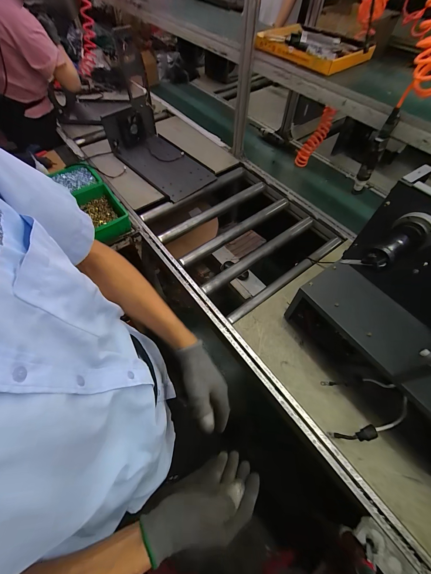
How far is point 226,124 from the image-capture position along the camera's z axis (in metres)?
1.337

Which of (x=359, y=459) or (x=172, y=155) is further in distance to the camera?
(x=172, y=155)

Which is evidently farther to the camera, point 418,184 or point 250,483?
point 418,184

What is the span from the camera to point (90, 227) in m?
0.341

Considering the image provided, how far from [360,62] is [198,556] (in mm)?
2057

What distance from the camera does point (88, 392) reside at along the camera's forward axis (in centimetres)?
25.6

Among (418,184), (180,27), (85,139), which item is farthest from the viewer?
(85,139)

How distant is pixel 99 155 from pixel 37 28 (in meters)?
0.456

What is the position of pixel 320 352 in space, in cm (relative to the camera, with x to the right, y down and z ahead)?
(31.7, 19.9, 72.1)

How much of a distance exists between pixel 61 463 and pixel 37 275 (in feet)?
0.560

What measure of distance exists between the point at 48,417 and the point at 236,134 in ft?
4.288

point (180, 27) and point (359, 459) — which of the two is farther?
point (180, 27)

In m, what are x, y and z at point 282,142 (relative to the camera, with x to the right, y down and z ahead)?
(0.364, -0.787, 1.299)

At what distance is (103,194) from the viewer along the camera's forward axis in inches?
37.90

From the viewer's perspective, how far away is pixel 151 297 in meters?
0.406

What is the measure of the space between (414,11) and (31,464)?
1882 mm

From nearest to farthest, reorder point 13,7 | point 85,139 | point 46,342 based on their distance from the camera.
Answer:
point 46,342 < point 13,7 < point 85,139

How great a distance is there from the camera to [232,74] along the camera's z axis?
174.1 centimetres

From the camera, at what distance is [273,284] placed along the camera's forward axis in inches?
33.37

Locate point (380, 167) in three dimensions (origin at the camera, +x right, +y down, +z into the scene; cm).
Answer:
(87.4, -63.1, 126.2)

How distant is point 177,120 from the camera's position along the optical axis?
4.570 ft

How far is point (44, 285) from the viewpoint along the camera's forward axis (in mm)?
223

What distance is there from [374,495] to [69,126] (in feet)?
6.360
